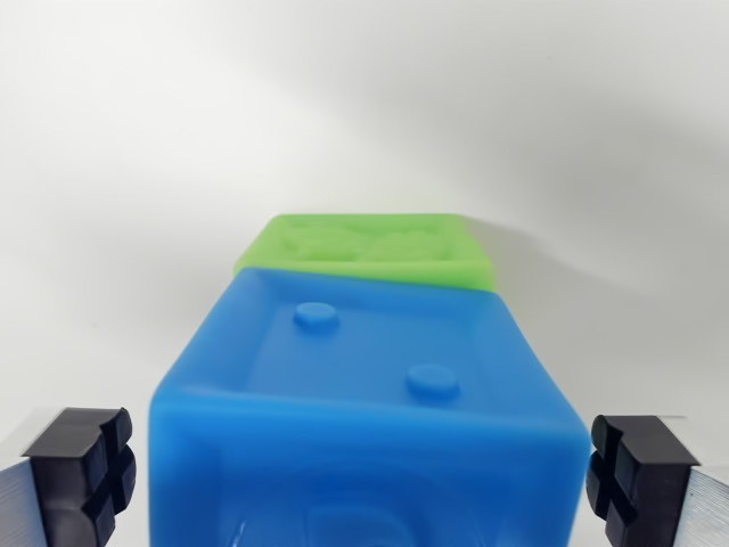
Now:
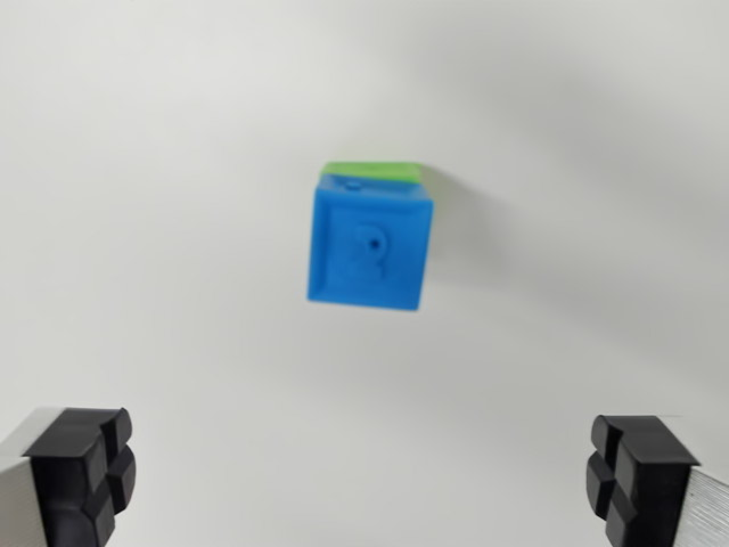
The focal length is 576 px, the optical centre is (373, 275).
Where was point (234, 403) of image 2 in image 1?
out of view
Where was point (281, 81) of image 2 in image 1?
[167, 43]
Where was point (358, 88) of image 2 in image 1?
[337, 58]
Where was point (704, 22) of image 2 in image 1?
out of view
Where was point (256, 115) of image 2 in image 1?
[117, 119]
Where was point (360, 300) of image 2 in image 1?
out of view
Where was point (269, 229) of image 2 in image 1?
[159, 350]
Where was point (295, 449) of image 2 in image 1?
out of view
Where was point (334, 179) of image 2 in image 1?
[262, 297]
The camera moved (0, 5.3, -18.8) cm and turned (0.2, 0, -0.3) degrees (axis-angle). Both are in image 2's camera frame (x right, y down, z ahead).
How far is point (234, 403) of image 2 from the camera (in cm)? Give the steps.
Same point in image 1: out of view, so can't triangulate
Depth ≈ 40.5 cm
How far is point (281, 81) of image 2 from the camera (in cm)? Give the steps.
Same point in image 1: (167, 43)
Lens distortion: small
Corrected for the turn = (167, 43) rotated by (-0.2, 0, 0.3) degrees = (168, 44)
Shift in x = 168 - 281 = -113 px
Pixels from centre = 168 - 373 = -205 px
Depth = (focal length · move right - pixels from centre · move ahead) / shift = (576 · 0 - (-205) · (-18.8)) / (-113) = (0 - 3854) / (-113) = -3854 / (-113) = 34.1 cm
